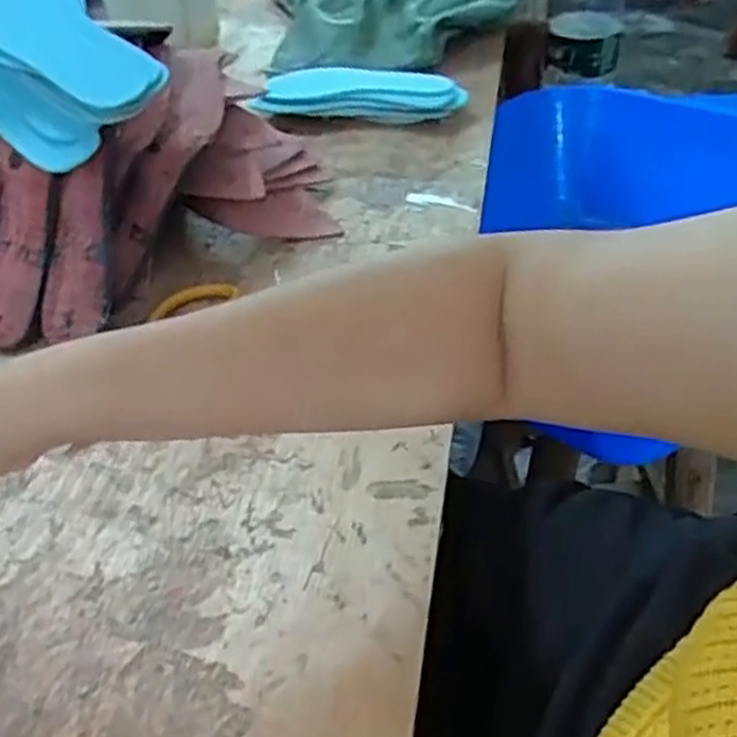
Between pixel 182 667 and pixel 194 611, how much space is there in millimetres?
33

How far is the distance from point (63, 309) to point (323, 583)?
0.312m

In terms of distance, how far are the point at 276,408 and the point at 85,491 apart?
22.5cm

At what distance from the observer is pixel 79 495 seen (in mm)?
517

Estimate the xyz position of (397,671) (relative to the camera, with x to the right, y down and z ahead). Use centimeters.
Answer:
(1.5, 15.8, 41.5)

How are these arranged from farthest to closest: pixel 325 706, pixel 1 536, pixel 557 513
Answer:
pixel 557 513 > pixel 1 536 > pixel 325 706

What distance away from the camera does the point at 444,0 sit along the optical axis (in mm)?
1014

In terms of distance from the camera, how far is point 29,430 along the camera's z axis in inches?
13.06

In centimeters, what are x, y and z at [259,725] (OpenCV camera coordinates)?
(-5.5, 17.9, 39.7)

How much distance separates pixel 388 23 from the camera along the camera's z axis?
1.038m

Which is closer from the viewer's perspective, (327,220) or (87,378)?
(87,378)

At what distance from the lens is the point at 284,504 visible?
1.653 ft

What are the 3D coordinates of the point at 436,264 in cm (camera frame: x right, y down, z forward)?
(3.0, -4.7, 35.6)

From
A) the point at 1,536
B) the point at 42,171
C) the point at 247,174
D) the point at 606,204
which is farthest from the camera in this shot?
the point at 606,204

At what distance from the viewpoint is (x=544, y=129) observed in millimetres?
1146

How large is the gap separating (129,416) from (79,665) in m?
0.170

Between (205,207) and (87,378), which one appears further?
(205,207)

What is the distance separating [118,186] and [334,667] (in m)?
0.423

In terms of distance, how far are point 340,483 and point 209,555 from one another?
0.308ft

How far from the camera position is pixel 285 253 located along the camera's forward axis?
0.718 meters

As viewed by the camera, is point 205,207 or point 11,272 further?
point 205,207

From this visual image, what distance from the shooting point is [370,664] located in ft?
1.375

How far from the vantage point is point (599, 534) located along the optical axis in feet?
2.067
